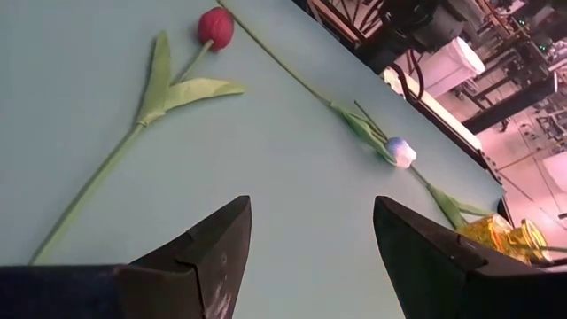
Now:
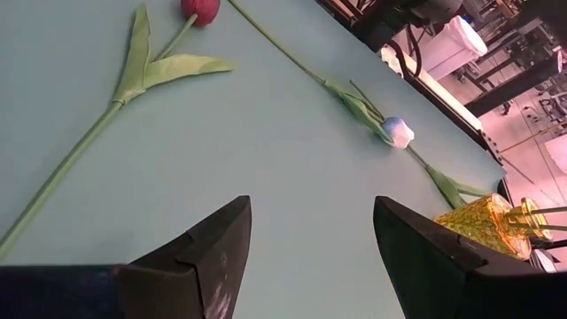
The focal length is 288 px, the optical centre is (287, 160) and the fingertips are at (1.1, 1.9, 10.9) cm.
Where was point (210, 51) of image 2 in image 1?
[224, 75]
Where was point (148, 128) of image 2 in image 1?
[167, 148]
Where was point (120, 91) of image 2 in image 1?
[141, 114]
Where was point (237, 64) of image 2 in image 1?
[249, 86]
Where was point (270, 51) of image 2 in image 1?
[279, 74]
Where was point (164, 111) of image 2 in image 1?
[181, 132]
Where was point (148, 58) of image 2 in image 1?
[168, 82]
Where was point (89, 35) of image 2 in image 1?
[114, 60]
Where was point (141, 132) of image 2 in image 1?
[160, 152]
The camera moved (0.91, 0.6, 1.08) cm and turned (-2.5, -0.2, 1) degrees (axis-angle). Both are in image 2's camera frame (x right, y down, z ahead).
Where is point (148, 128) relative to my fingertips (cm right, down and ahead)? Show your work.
Match in image 1: (167, 148)
Lens distortion: small
With the camera's turn undone = (167, 148) rotated by (2.5, 0.2, -1) degrees = (168, 138)
Disparity in x = 168 - 148 = 20 px
Pixels from centre = 168 - 287 = -119 px
Depth = (focal length * move right - pixels from centre * move ahead) / disparity = (288 * 0.91 - (-119) * 1.08) / 20 = (262.08 - (-128.52)) / 20 = 390.6 / 20 = 19.5 cm
Right of the camera = (x - centre x) * depth / focal length = (148 - 287) * 19.5 / 288 = -9.4 cm
Down from the camera = (y - centre y) * depth / focal length = (128 - 160) * 19.5 / 288 = -2.2 cm
Offset = (right, down, depth) - fingertips = (-9.4, -2.2, 19.5) - (1.1, 1.9, 10.9) = (-10.5, -4.1, 8.6) cm
Between the fingers? no
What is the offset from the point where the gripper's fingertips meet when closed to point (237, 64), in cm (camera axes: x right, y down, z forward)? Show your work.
Match in image 1: (249, 86)
Lens distortion: small
With the camera's turn undone = (249, 86) rotated by (2.5, 0.2, -1) degrees = (248, 73)
Disparity in x = 248 - 237 = 11 px
Pixels from centre = 248 - 287 = -39 px
Depth = (focal length * move right - pixels from centre * move ahead) / disparity = (288 * 0.91 - (-39) * 1.08) / 11 = (262.08 - (-42.12)) / 11 = 304.2 / 11 = 27.7 cm
Right of the camera = (x - centre x) * depth / focal length = (237 - 287) * 27.7 / 288 = -4.8 cm
Down from the camera = (y - centre y) * depth / focal length = (64 - 160) * 27.7 / 288 = -9.2 cm
Offset = (right, down, depth) - fingertips = (-4.8, -9.2, 27.7) - (1.1, 1.9, 10.9) = (-5.9, -11.1, 16.8) cm
Between the fingers? no
